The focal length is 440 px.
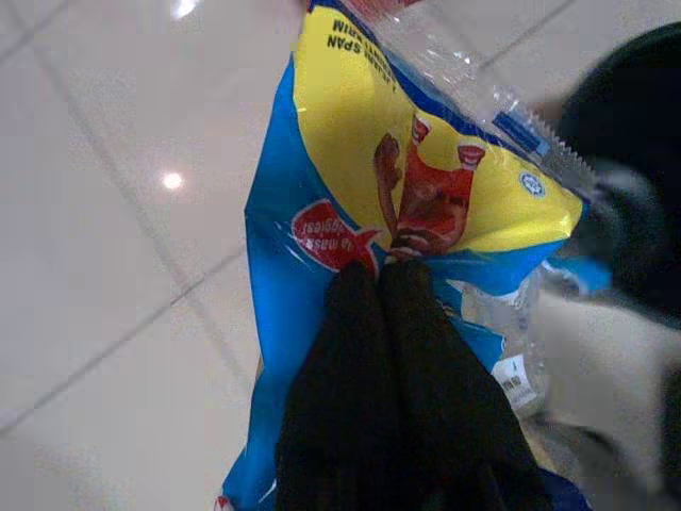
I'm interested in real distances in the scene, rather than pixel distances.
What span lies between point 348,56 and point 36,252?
3.026 feet

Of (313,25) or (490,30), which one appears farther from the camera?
(490,30)

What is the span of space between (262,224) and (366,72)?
4.1 cm

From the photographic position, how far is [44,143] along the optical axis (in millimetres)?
822

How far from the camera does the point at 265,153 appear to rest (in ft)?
0.320

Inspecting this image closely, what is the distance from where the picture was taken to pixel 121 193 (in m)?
0.752

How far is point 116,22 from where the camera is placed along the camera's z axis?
0.806 meters

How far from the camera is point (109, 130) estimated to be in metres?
0.775

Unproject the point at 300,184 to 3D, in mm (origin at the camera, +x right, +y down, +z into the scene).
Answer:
(-9, -15, 96)

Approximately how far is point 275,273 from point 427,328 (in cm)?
3.8

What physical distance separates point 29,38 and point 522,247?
3.520ft

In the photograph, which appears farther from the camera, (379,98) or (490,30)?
(490,30)

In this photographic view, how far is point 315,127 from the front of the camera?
95mm

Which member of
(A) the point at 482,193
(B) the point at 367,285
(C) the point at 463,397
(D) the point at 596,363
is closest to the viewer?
(C) the point at 463,397

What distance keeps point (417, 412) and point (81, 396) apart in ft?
2.830

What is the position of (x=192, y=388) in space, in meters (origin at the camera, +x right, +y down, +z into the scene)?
(-0.244, 0.219, 0.702)

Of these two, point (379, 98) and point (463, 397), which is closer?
point (463, 397)

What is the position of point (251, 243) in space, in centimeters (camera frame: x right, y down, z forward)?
(-2.1, -0.2, 9.9)

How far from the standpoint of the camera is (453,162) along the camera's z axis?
11.6 cm

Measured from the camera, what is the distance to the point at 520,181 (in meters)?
0.117

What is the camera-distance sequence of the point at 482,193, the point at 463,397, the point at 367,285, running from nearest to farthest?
the point at 463,397, the point at 367,285, the point at 482,193

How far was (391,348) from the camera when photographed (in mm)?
72

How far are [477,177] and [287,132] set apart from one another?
0.054 m
